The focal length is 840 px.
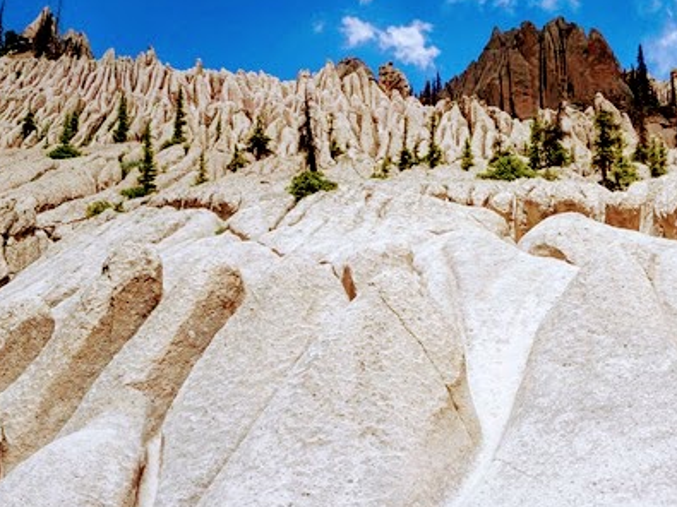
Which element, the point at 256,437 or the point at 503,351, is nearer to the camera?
the point at 256,437

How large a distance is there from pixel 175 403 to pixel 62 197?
157 feet

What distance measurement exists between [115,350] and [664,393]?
11.3 m

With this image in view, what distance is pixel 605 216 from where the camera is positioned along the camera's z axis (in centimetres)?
3441

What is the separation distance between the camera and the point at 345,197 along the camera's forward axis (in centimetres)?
3675

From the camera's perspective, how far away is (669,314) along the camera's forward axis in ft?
52.4

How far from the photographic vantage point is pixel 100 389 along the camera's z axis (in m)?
16.9

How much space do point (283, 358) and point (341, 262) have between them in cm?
472

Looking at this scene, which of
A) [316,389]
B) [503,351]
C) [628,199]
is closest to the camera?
[316,389]

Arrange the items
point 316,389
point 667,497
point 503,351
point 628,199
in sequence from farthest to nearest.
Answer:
point 628,199, point 503,351, point 316,389, point 667,497

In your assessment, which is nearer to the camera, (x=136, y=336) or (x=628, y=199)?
(x=136, y=336)

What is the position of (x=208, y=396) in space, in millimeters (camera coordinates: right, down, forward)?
(-2515, 2745, 16055)

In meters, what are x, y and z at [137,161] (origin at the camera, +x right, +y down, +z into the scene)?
(-18.51, -8.44, 76.42)

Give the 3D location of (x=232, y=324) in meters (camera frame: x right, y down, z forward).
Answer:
(-2.26, 1.50, 17.69)

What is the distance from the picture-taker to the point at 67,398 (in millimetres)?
17387

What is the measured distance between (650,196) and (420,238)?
11.5 meters

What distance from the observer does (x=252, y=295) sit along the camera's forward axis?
1816 cm

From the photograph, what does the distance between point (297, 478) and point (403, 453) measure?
5.67 ft

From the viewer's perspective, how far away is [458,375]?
15311mm

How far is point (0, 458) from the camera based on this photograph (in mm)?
15677

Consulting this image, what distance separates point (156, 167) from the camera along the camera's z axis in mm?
74320

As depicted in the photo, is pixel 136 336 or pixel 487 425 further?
pixel 136 336

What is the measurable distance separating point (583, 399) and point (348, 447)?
411 centimetres
